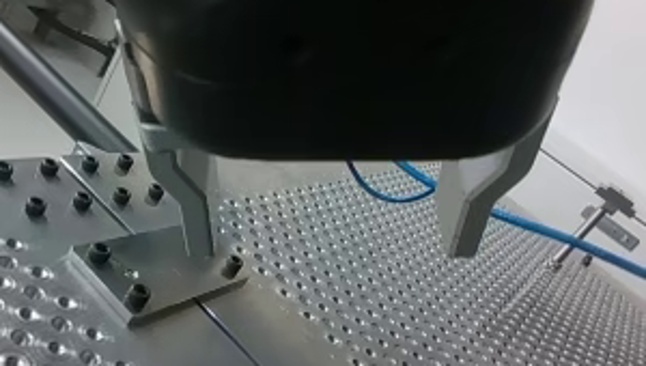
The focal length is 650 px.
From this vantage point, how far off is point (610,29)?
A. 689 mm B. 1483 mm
B
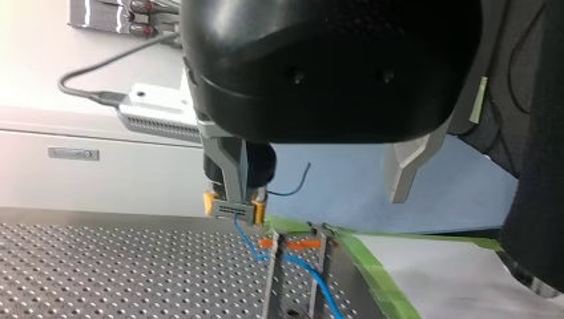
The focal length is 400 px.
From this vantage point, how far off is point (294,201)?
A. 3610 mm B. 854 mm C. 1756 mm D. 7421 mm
B
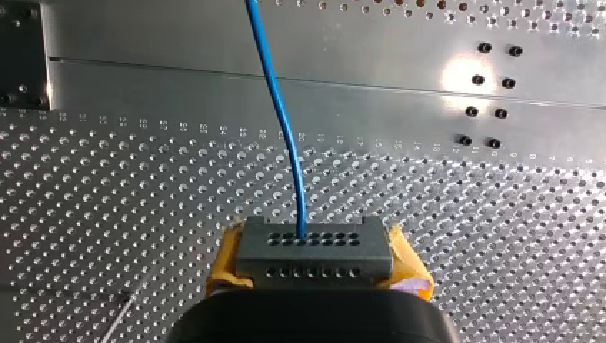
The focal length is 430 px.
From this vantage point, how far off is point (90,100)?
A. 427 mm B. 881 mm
A
